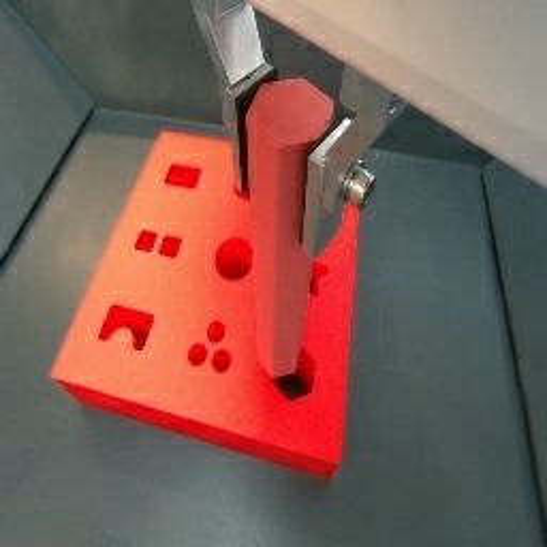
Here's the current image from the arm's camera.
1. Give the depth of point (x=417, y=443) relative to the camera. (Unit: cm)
I'd estimate 28.3 centimetres.
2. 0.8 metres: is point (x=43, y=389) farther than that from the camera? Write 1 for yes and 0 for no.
0
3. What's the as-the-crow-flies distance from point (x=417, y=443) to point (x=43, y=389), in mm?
About 337 millimetres.
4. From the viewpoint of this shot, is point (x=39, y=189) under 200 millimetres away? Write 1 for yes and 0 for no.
0
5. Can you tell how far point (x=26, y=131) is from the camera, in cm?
The depth is 41.0 centimetres.
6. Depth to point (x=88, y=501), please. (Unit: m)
Its depth is about 0.267 metres.
